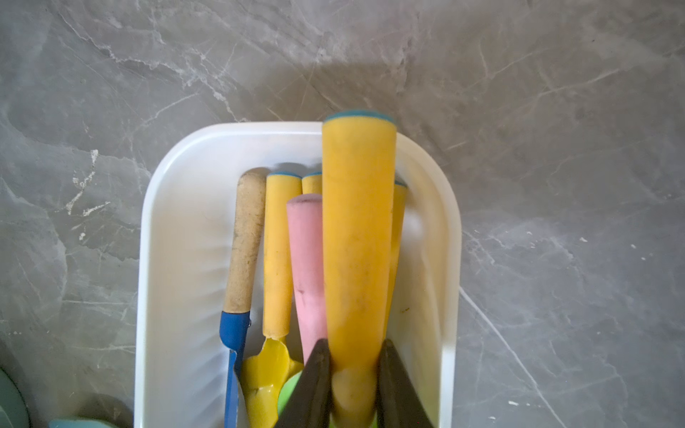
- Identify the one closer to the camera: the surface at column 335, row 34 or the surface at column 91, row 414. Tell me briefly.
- The surface at column 335, row 34 is nearer the lens.
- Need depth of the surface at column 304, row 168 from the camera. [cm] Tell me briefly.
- The depth is 16.0cm.
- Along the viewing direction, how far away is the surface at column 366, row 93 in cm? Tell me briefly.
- About 17.9cm from the camera.
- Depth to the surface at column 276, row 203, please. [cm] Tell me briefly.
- 16.2cm or so.
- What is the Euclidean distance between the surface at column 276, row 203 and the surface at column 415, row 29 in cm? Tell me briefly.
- Around 15.3cm, point to point.
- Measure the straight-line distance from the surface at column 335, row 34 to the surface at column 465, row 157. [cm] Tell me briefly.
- About 12.9cm, straight-line.
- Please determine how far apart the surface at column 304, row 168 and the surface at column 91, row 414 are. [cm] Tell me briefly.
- They're about 28.9cm apart.
